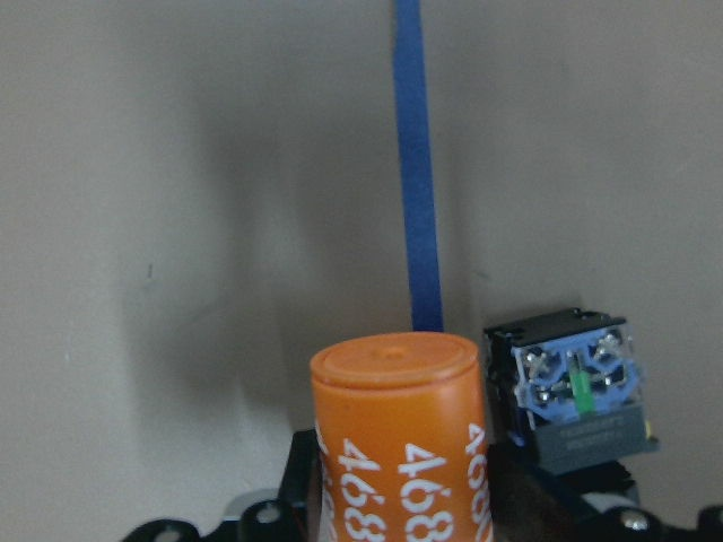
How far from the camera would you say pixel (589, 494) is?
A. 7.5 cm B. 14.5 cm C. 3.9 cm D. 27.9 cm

B. 14.5 cm

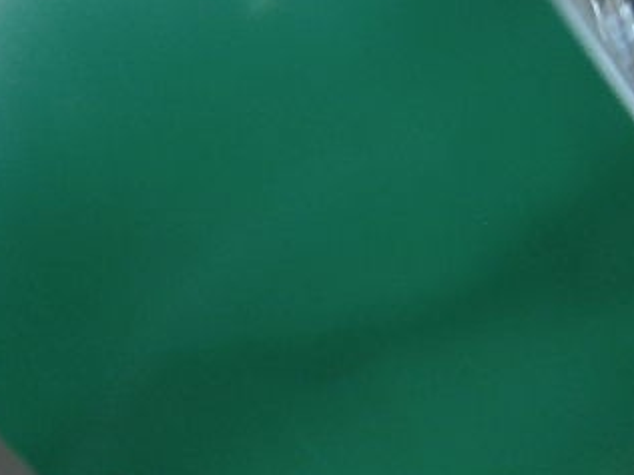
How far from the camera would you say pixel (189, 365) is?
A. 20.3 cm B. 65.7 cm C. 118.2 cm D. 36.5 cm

A. 20.3 cm

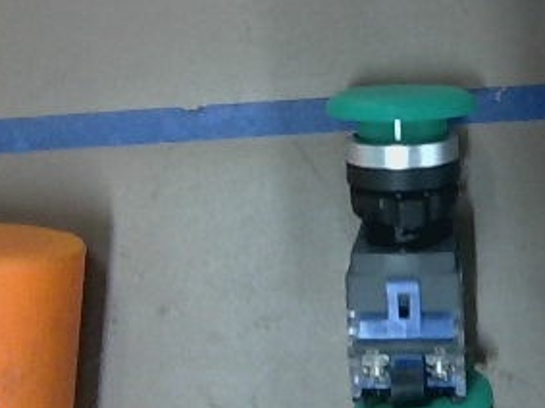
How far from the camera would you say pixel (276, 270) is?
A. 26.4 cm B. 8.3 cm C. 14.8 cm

A. 26.4 cm

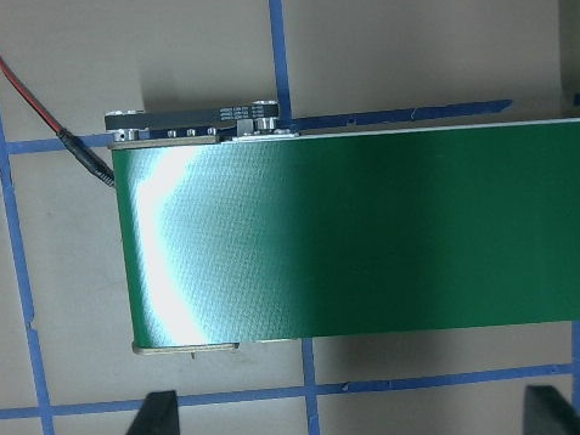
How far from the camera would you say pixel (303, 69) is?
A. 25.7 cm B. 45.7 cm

B. 45.7 cm

